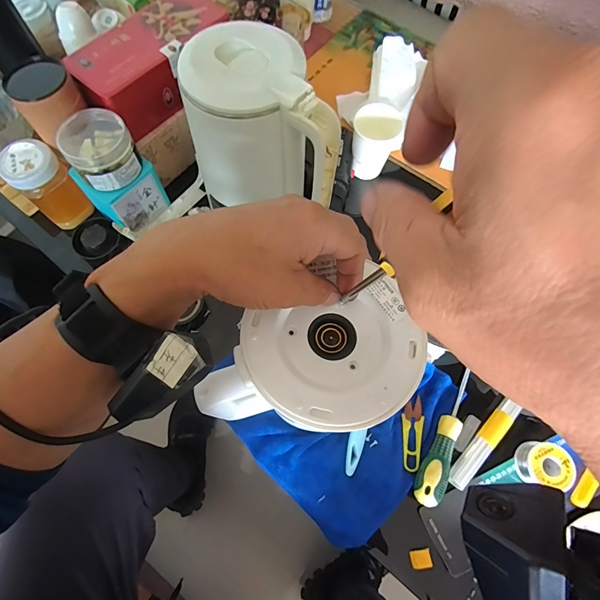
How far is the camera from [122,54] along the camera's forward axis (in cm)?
43.9

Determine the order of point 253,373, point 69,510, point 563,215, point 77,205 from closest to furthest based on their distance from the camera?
point 563,215, point 253,373, point 69,510, point 77,205

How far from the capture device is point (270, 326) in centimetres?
25.7

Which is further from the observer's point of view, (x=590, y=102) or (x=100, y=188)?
(x=100, y=188)

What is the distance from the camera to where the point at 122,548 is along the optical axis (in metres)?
0.331

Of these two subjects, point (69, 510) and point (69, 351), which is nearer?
point (69, 351)

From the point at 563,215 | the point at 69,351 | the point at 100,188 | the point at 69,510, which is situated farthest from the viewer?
the point at 100,188

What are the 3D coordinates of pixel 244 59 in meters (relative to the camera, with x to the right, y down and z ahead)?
(-0.056, -0.237, 0.351)

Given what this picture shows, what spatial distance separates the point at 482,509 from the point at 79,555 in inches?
14.74

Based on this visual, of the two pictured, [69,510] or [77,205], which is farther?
[77,205]

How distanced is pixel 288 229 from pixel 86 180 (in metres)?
0.374

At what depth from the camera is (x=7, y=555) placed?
0.963ft

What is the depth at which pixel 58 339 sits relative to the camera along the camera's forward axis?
0.631ft

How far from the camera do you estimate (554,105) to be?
7.7 cm

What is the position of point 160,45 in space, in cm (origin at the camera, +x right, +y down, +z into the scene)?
(-18.4, -32.9, 45.6)

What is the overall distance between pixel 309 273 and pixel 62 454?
221mm

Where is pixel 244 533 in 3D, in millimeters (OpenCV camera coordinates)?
(-137, 572, 782)

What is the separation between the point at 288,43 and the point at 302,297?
28.5 cm

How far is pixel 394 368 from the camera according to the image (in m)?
0.251

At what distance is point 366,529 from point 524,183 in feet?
1.411

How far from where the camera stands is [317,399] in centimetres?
23.7

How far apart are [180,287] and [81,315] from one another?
0.059 m

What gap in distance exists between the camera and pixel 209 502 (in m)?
0.795
